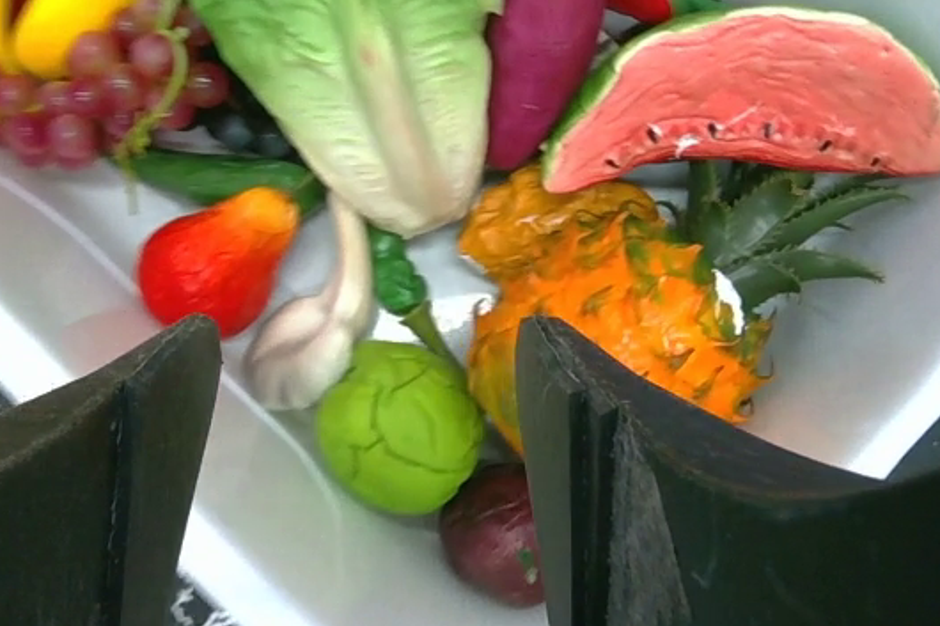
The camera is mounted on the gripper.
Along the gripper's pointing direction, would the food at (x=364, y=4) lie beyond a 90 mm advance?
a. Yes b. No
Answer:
a
